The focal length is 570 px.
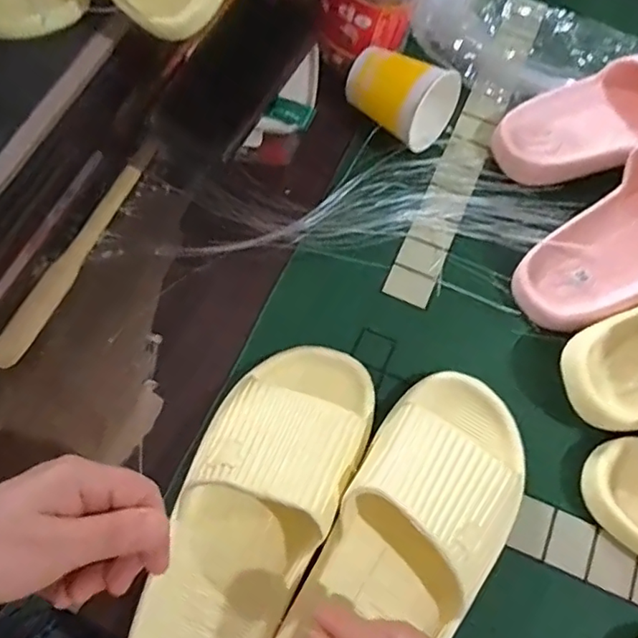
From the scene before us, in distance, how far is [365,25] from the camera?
1.708 feet

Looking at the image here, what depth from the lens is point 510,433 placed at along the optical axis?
0.406m

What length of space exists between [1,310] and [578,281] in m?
0.457

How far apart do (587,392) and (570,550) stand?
0.373 feet

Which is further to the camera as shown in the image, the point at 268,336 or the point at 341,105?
the point at 341,105

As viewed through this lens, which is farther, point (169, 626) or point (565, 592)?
point (565, 592)

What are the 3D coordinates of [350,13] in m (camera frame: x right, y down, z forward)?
(0.028, -0.272, 0.521)

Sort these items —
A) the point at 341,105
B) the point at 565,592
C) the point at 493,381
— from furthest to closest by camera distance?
1. the point at 341,105
2. the point at 493,381
3. the point at 565,592

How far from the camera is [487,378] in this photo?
45.4 cm

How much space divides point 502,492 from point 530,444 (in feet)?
0.223

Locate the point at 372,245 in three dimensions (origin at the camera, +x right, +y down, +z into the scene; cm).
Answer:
(4.6, -6.3, 49.7)

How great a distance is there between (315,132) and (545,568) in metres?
0.444

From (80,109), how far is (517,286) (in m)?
0.378

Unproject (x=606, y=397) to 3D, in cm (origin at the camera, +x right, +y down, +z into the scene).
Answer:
(20.7, 5.7, 41.1)

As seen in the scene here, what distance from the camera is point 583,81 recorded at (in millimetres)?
551

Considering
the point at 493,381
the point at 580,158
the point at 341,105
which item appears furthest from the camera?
the point at 341,105

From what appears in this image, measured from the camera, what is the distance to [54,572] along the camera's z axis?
26.0 centimetres

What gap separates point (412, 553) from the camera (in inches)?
13.98

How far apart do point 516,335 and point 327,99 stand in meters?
0.300

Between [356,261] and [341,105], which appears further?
[341,105]

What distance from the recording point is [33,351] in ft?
1.466

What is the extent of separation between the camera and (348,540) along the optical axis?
37.1 cm

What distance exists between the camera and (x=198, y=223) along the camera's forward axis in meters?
0.517
